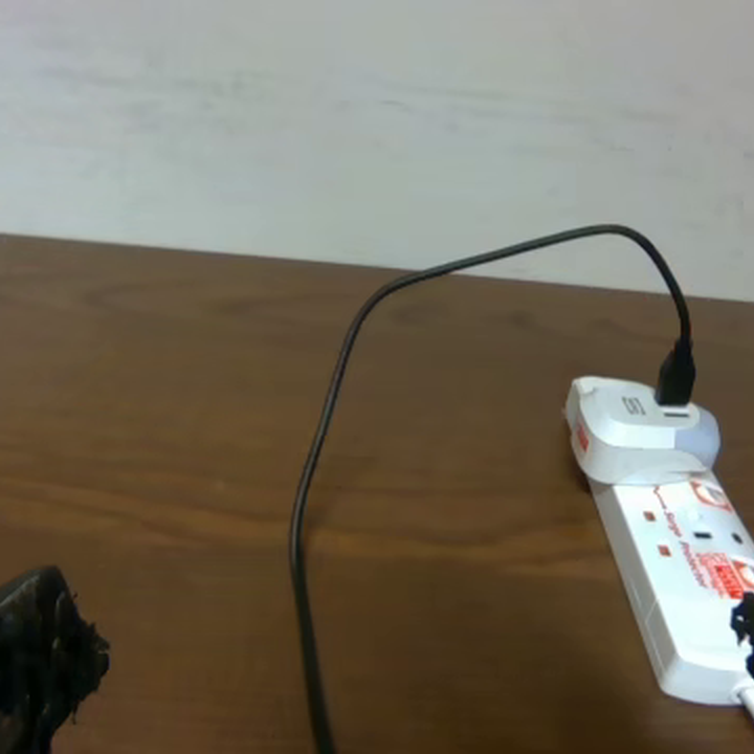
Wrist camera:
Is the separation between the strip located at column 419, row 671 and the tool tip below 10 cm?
No
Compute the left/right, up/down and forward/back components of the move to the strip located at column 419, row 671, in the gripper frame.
Right by 0.6 cm, down by 14.7 cm, forward by 12.3 cm
